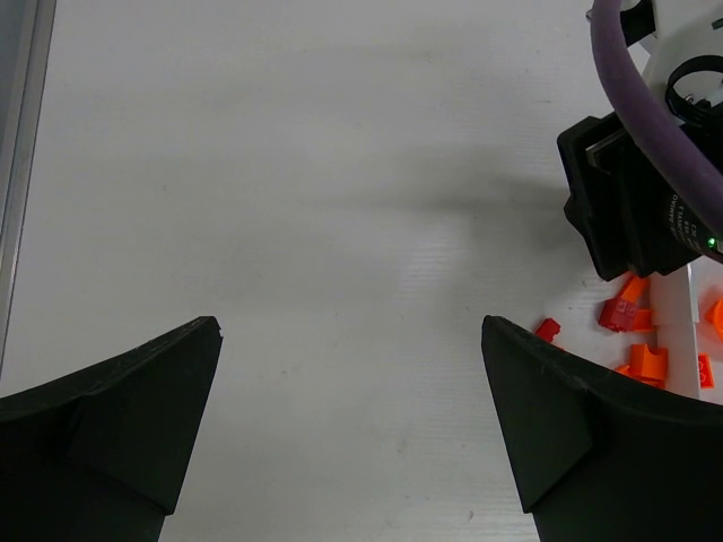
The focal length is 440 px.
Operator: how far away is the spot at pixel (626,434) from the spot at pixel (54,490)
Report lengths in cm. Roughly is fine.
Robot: 9 centimetres or so.
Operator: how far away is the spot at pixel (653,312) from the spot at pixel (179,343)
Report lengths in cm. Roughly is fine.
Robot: 33 centimetres or so.
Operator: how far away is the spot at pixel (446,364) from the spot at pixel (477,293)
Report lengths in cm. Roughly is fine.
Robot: 6 centimetres or so.
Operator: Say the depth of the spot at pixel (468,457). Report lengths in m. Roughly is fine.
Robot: Looks like 0.30 metres.
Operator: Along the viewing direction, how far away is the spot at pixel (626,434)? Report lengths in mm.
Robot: Roughly 68 millimetres.
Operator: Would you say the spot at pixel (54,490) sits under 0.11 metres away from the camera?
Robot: yes
